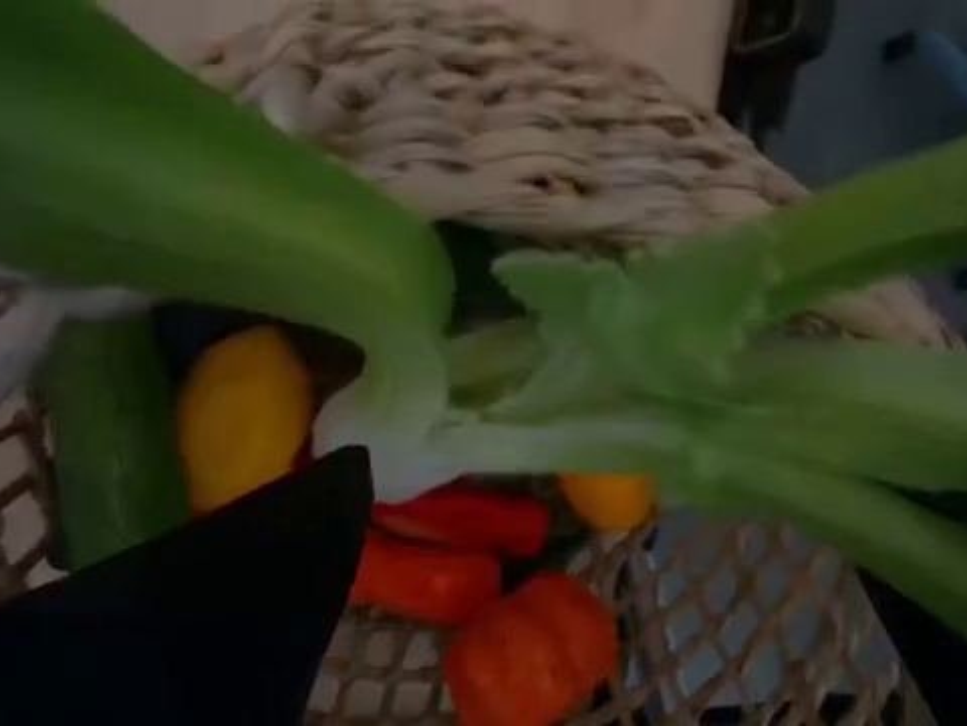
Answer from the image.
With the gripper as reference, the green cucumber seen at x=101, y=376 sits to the left.
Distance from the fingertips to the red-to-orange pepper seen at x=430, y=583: 23cm.
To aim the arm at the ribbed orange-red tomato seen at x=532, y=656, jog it 2cm left and 17cm down.
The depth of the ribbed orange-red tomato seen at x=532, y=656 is 29cm.
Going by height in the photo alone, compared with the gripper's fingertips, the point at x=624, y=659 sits lower.
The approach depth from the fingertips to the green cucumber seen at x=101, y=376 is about 10cm.
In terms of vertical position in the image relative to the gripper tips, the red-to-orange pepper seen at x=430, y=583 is further down.
